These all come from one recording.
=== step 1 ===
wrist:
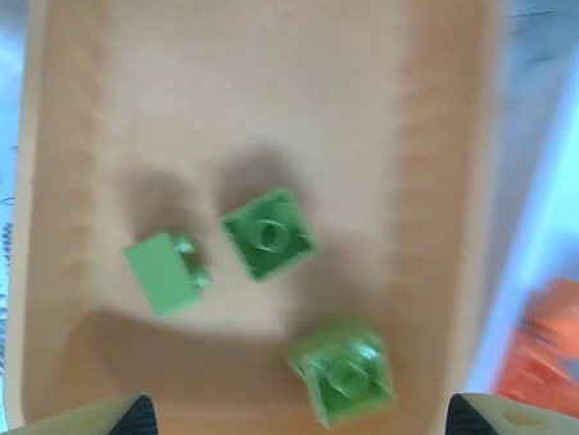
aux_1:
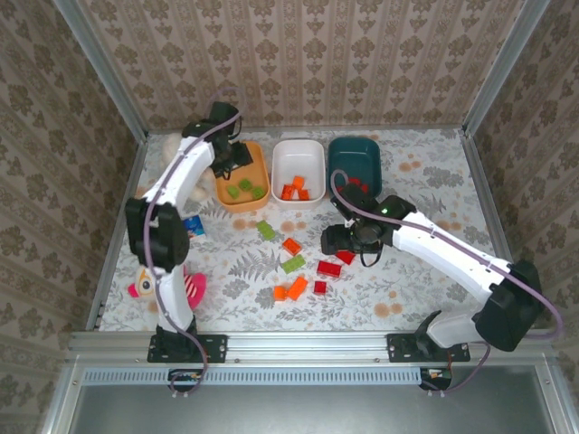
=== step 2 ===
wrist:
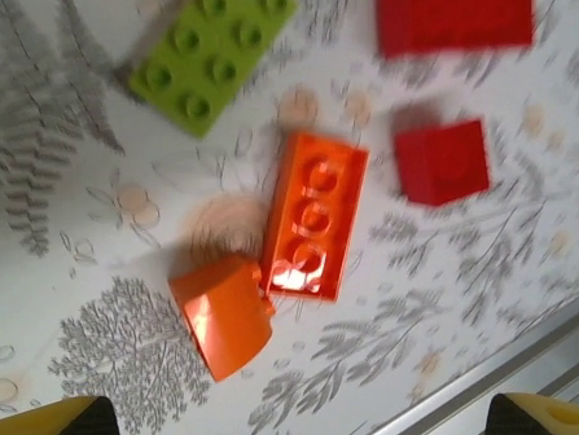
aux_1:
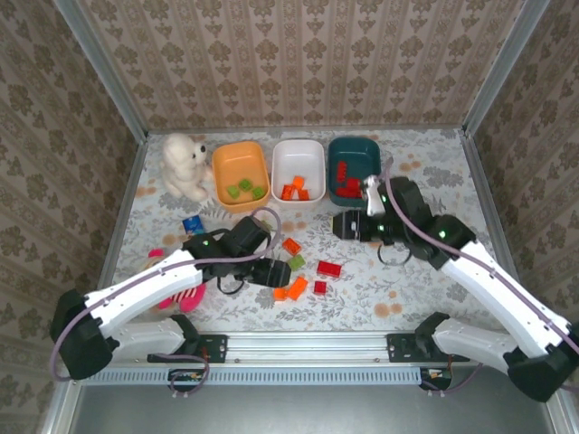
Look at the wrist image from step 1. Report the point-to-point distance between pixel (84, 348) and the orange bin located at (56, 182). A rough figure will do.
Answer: 0.08 m
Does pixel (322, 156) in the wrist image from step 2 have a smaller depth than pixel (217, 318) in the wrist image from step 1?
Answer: Yes
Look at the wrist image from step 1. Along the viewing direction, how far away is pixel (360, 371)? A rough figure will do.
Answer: 0.20 m
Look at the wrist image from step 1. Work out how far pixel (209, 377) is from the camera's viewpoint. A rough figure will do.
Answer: 0.24 m
